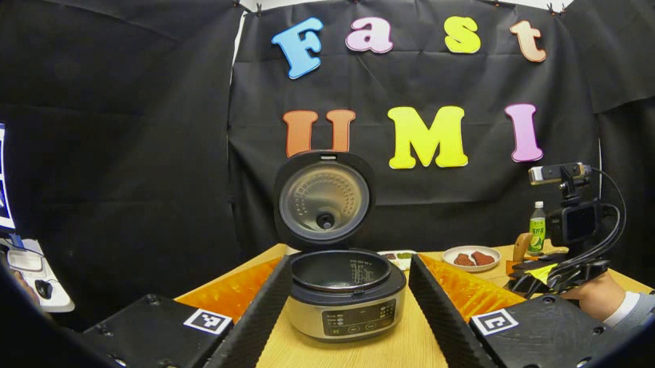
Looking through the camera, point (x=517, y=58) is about 84.6 cm away.
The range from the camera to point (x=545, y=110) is 82.0 cm.
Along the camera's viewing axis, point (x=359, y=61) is 105.3 cm out.
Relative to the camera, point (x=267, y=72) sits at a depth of 112.3 cm.
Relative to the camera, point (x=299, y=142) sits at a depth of 112.0 cm.
